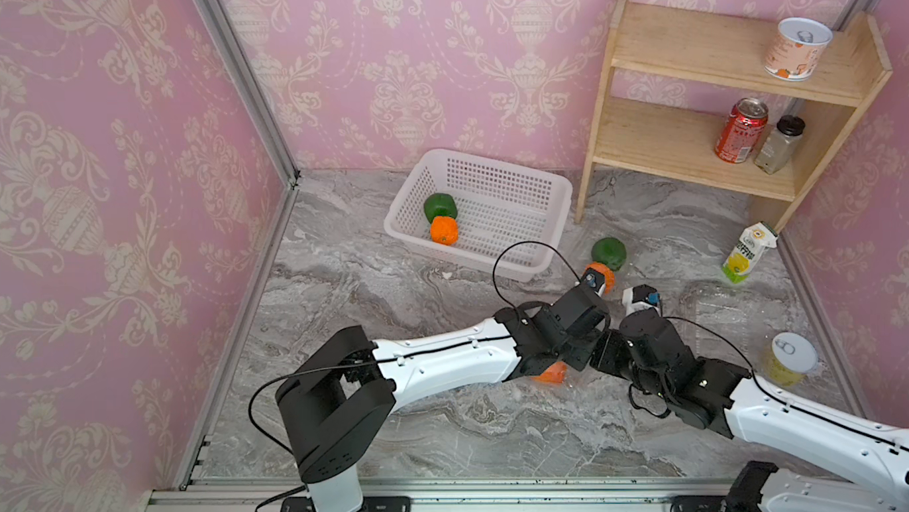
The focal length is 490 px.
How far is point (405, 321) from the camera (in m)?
0.975
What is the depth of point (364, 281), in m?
1.036
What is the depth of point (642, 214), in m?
1.151
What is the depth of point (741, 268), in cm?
98.9
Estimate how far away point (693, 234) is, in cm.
111.1
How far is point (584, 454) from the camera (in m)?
0.819
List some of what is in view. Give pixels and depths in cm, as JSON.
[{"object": "lemon drink carton", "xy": [741, 258], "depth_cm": 97.4}]
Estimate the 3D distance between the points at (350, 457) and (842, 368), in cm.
94.9
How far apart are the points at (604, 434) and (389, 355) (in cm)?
51.1
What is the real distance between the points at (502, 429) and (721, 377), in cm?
39.2
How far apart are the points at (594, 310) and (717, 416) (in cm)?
18.6
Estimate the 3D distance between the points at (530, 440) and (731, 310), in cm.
48.1
